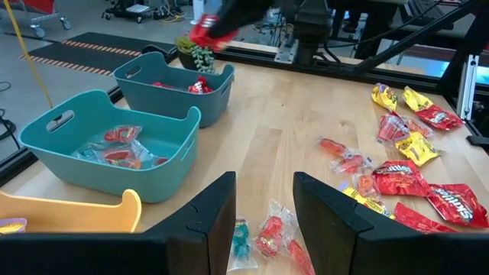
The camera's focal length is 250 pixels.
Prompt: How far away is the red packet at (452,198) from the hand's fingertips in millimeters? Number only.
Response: 371

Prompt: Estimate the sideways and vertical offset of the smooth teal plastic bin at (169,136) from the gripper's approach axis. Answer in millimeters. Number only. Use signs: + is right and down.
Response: (-137, 77)

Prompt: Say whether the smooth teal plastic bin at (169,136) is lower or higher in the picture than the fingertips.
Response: higher

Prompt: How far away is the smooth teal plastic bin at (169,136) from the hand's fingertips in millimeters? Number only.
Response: 325

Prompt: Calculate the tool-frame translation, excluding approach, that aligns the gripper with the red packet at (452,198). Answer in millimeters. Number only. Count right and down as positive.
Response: (279, 139)

